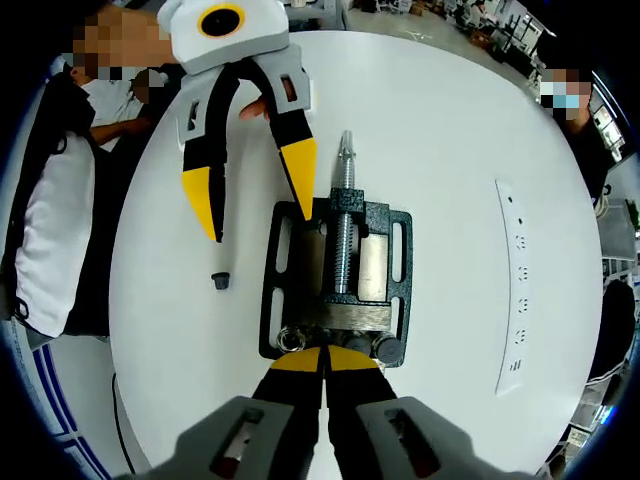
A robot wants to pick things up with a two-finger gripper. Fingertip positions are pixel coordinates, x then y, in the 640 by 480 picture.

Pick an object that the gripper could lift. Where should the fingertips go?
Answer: [[222, 301], [226, 262]]

